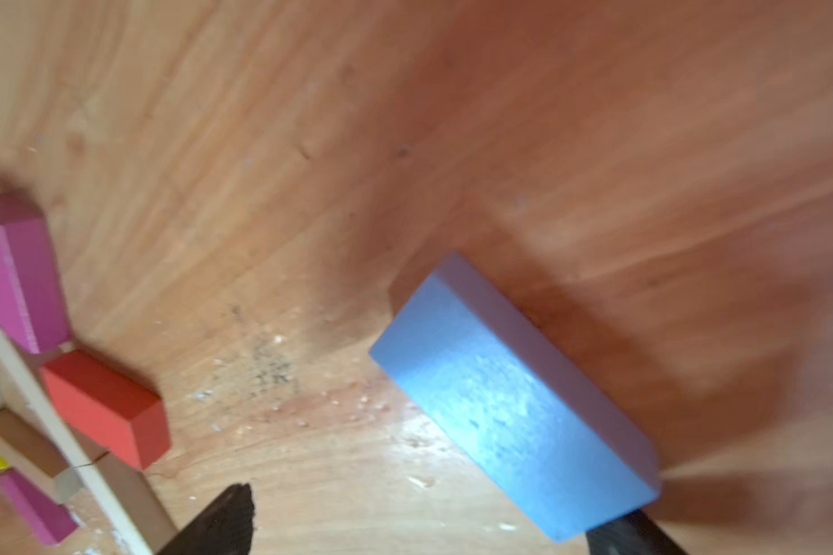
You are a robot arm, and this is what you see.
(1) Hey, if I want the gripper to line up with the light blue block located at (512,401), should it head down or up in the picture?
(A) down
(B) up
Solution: (B)
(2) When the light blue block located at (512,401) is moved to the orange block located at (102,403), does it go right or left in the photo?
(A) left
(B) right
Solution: (A)
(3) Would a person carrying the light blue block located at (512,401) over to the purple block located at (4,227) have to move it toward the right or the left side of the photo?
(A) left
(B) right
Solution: (A)
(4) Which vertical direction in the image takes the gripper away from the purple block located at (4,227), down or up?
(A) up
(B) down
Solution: (B)
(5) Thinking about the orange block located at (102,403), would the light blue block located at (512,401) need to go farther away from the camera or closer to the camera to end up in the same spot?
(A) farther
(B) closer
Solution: (A)
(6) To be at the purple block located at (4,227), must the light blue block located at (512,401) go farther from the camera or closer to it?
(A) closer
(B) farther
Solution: (B)
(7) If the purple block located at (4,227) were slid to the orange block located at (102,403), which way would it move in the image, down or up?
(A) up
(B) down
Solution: (B)
